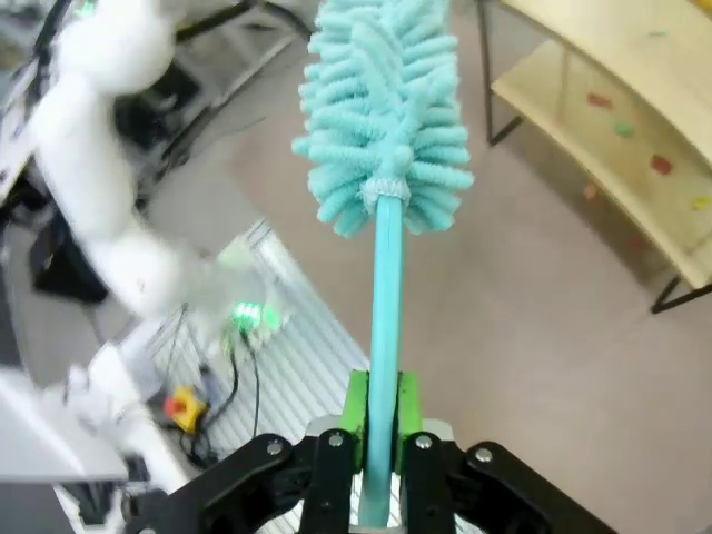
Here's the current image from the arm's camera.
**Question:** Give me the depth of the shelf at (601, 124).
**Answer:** Close to 528 mm.

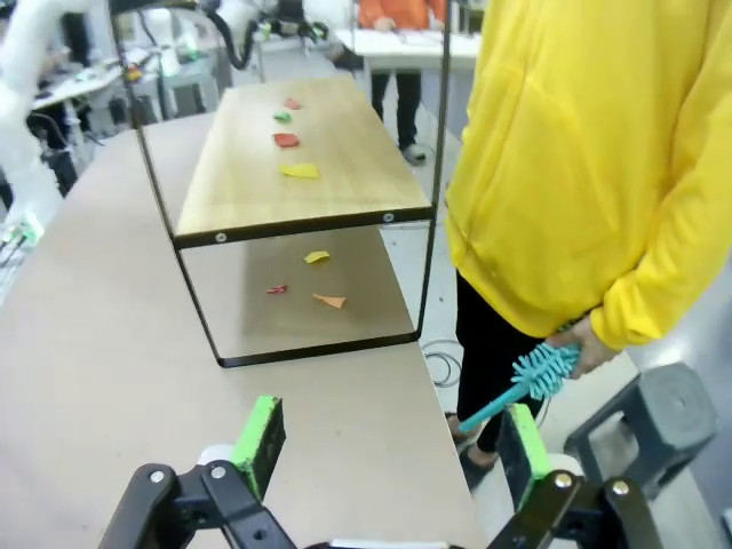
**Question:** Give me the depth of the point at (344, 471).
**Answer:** Close to 315 mm.

